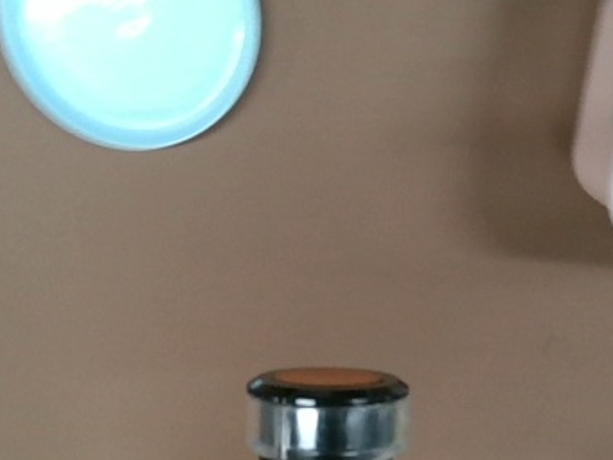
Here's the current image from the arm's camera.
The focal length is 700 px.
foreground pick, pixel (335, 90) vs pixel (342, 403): pixel (342, 403)
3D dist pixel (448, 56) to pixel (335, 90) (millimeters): 96
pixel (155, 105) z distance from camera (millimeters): 569
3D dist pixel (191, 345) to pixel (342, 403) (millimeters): 507
